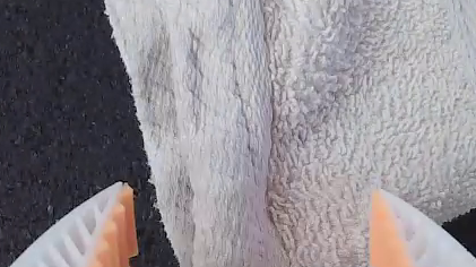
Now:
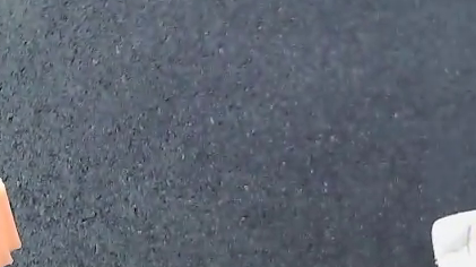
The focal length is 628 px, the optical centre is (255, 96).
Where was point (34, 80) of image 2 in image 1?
out of view
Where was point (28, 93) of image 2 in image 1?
out of view
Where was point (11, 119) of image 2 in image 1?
out of view
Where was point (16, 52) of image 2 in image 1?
out of view
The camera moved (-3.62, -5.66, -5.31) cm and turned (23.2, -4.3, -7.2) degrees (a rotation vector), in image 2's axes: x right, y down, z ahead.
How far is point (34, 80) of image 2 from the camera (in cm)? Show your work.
In image 1: out of view, so can't triangulate
Estimated depth ≈ 23.2 cm
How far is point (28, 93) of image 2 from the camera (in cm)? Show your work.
In image 1: out of view, so can't triangulate
Estimated depth ≈ 22.9 cm
